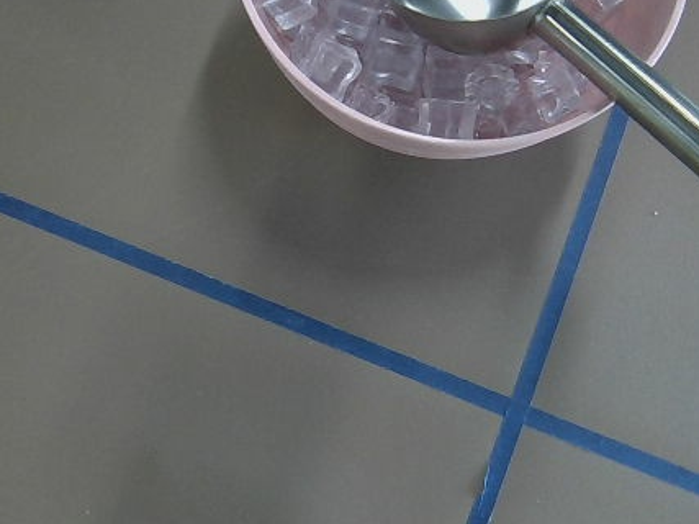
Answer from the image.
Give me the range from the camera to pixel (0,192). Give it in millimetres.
Close to 386 millimetres.

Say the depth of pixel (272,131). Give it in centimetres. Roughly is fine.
About 40 centimetres.

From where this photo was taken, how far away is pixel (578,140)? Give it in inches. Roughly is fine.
The depth is 16 inches.

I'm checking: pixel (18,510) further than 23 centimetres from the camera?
Yes

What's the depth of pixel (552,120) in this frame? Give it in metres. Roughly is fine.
0.35 metres.

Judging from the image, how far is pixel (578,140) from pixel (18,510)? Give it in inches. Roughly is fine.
The distance is about 13 inches.

